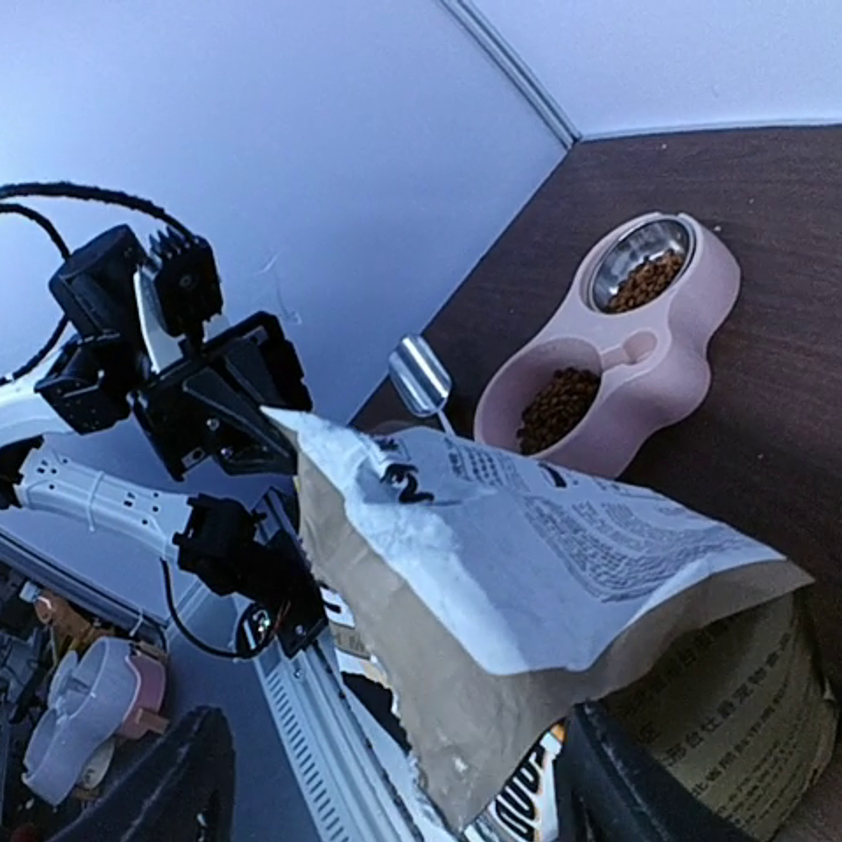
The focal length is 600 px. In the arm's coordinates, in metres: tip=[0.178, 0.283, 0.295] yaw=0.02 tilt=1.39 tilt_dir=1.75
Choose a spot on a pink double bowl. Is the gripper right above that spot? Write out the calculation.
Pink double bowl: at (646, 352)
Spot straight below the gripper: (450, 758)
Error right in the picture ≈ 0.068 m
Error up in the picture ≈ 0.343 m
Picture right, in the arm's axes = (cos(yaw), sin(yaw)) = (cos(0.02), sin(0.02)) = (1.000, 0.020)
Picture up, in the arm's axes = (-sin(yaw), cos(yaw)) = (-0.020, 1.000)
Move = error right · picture right + error up · picture up = 0.068 · (1.000, 0.020) + 0.343 · (-0.020, 1.000) = (0.061, 0.344) m
Goal = tip + move = (0.178, 0.283) + (0.061, 0.344) = (0.239, 0.627) m
Length of the move = √(0.061² + 0.344²) = 0.349 m
Lined up (within 0.02 m)? 0.349 ≥ 0.02, so no
